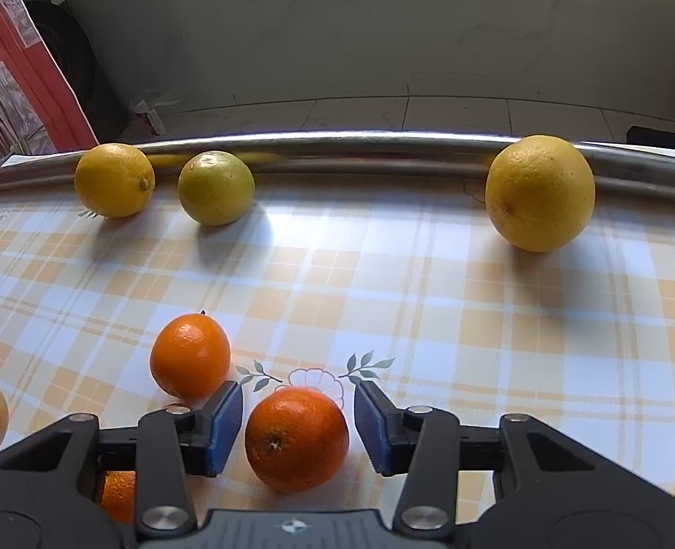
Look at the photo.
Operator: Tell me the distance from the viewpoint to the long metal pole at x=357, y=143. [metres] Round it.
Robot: Estimated at 0.26m.
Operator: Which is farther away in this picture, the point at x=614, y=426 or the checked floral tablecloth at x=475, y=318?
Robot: The checked floral tablecloth at x=475, y=318, by depth.
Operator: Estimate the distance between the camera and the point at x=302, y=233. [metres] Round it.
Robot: Looks like 0.25m.
